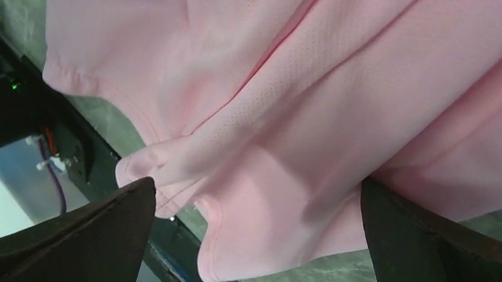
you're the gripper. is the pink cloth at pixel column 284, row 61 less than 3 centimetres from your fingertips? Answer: no
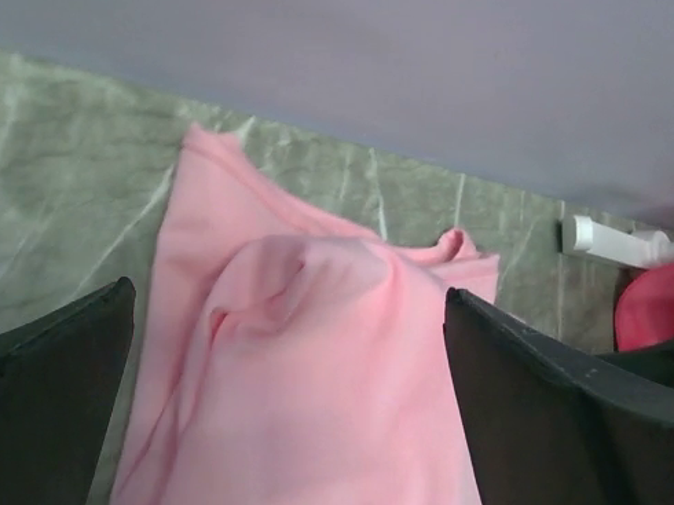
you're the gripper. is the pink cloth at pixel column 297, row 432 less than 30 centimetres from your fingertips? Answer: yes
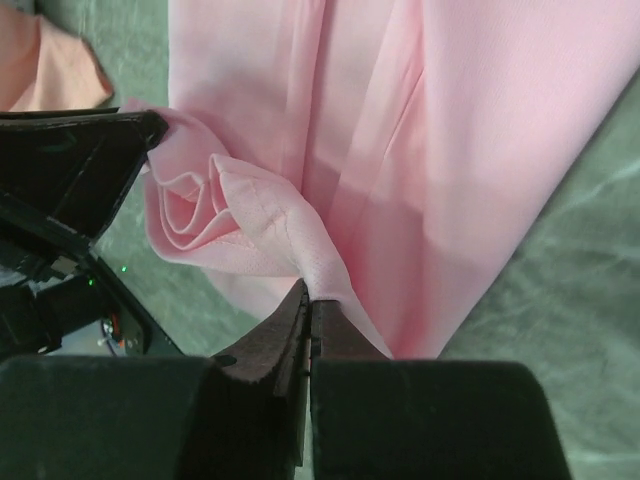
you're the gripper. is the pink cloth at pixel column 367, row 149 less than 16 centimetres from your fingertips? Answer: yes
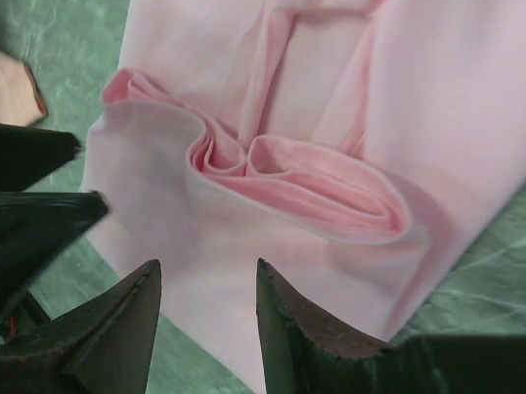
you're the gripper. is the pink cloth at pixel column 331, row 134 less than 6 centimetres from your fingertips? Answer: no
